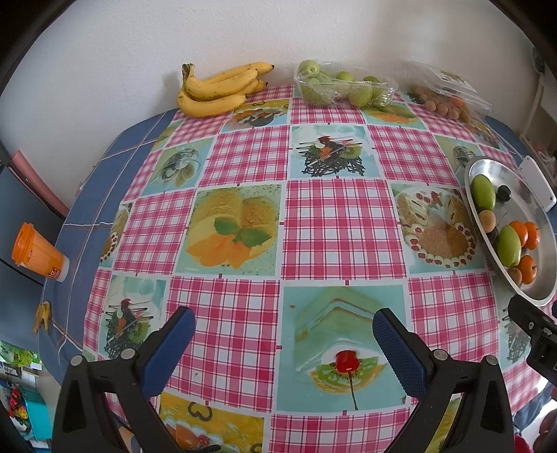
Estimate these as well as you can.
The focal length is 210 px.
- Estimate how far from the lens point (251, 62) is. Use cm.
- The depth is 34.6 centimetres.
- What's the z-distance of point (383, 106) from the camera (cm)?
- Point (383, 106) sits about 30.6 centimetres away.
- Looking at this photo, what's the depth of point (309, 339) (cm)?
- Roughly 16.8 centimetres from the viewpoint.
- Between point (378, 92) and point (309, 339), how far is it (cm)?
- Roughly 37.6 centimetres in a straight line.
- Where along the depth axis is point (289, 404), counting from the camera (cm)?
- 14.2 centimetres from the camera.
